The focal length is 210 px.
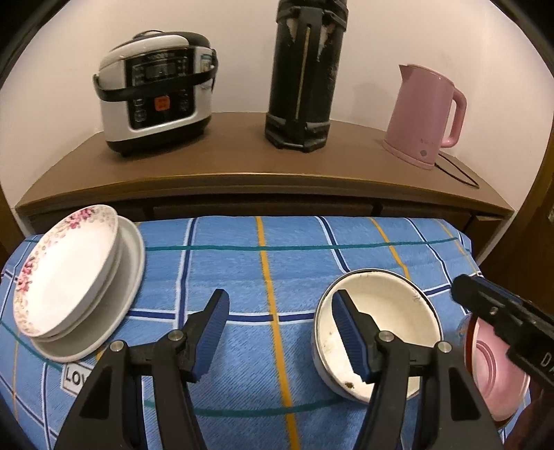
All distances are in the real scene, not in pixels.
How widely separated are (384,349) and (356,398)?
0.056 m

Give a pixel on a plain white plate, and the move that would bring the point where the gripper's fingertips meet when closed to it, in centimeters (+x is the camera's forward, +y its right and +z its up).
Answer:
(118, 305), offset (1.3, -14.4, -2.5)

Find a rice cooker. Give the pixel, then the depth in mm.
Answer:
(156, 93), 208 mm

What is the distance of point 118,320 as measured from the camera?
0.132 m

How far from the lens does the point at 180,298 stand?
16.8 centimetres

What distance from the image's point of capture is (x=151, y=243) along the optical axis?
20.8 centimetres

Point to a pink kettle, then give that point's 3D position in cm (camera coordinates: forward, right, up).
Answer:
(426, 114), at (31.1, 30.9, 26.0)

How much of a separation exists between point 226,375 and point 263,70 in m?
0.642

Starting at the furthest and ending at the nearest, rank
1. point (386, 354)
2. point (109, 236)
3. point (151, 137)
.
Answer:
point (151, 137) → point (109, 236) → point (386, 354)

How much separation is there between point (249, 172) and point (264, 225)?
6.8 cm

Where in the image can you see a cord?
[466,175]

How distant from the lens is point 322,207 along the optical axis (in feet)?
0.965

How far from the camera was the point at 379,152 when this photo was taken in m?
0.391

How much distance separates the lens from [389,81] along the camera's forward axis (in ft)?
1.556

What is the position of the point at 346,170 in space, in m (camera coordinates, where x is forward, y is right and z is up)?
(0.288, 0.098, 0.098)

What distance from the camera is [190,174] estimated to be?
23.5 cm

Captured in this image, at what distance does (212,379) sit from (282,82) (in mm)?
361

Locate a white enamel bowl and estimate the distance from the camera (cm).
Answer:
[398,312], 15.4 cm

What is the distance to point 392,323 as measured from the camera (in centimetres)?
15.4

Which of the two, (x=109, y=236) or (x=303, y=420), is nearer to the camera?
(x=303, y=420)

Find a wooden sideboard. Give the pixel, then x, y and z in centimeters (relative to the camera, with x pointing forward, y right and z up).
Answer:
[242, 159], at (27.5, -5.0, 10.8)

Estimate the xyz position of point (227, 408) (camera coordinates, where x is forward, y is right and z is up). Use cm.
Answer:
(11.0, -3.6, -11.8)

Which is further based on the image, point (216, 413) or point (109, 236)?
point (109, 236)
